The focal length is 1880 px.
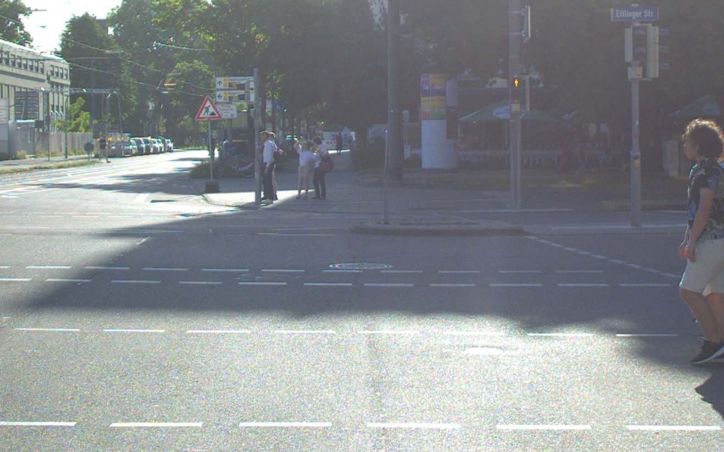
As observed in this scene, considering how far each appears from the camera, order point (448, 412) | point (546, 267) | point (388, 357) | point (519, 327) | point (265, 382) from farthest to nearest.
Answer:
point (546, 267), point (519, 327), point (388, 357), point (265, 382), point (448, 412)

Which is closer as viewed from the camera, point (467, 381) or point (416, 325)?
point (467, 381)

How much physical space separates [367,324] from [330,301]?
6.91ft

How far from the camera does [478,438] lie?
10162 mm

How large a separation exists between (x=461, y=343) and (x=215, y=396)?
3750mm

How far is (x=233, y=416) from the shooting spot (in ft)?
36.0

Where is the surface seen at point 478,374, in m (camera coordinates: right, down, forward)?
(0.81, 1.03, 13.11)

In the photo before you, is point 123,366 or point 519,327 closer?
point 123,366

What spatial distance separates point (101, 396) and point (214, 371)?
4.52 feet

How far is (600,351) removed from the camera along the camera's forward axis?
574 inches

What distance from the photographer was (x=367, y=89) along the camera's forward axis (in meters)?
76.3

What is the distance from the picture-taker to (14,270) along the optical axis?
2242 cm

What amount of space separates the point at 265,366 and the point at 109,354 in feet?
4.24

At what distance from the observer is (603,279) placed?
21.6 meters

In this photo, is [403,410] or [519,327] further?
[519,327]

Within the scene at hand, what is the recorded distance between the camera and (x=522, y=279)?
2151 centimetres

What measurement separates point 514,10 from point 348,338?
3773 cm

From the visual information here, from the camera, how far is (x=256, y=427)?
1051 cm

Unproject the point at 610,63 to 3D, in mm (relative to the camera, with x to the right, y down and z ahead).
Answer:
(6870, -4464, 51866)

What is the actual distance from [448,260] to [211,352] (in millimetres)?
10440

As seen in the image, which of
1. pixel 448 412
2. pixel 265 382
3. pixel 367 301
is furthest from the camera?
pixel 367 301

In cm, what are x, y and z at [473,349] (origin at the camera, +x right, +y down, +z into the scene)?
(87, 95, 1463)

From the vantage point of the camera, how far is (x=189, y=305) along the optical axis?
1824 cm
